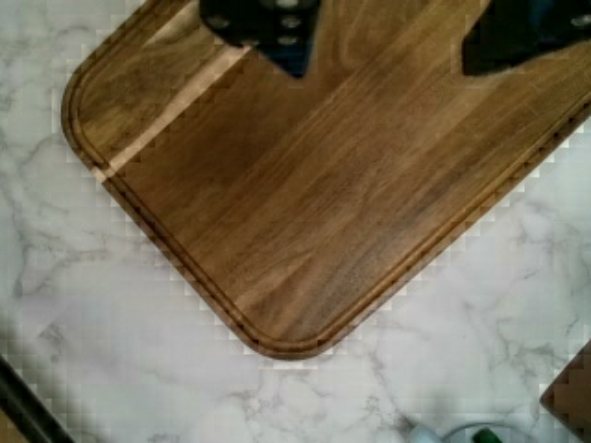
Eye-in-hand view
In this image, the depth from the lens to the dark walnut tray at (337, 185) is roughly 453 millimetres.
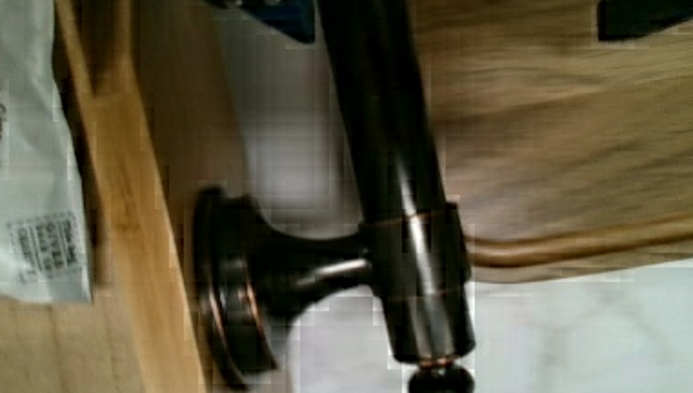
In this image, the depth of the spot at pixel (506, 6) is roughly 203 millimetres.
